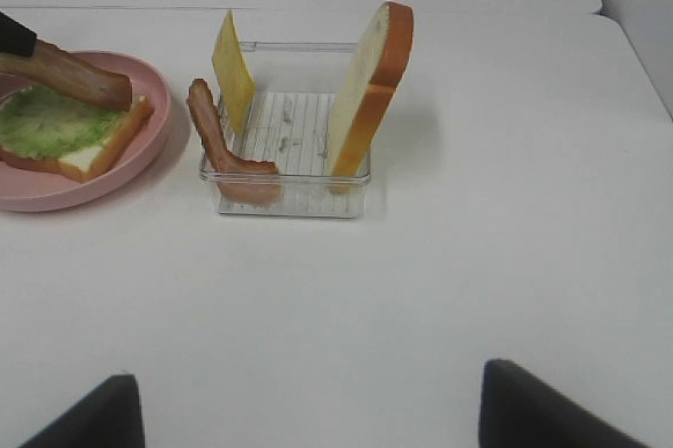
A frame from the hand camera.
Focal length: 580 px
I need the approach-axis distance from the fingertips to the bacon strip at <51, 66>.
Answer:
39.4 cm more.
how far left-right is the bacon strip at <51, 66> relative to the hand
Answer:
Approximately 19.3 cm left.
